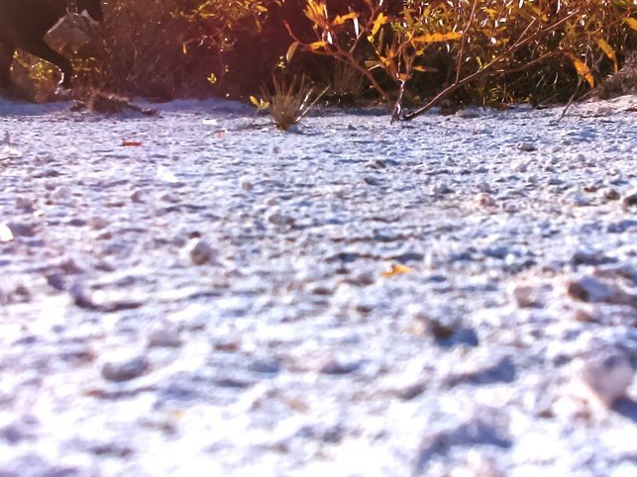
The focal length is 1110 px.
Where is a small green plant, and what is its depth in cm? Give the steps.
Location: (287, 100)
Edges: (255, 108), (327, 90)
Apparent size = sqrt((327 - 255)**2 + (108 - 90)**2) = 74 px
True size ~ 20.3 cm
Depth = focal length * true size / apparent size = 1110 * 20.3 / 74 = 304.5 cm
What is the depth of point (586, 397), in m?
1.18
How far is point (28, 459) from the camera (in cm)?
110.4
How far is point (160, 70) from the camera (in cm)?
417.7
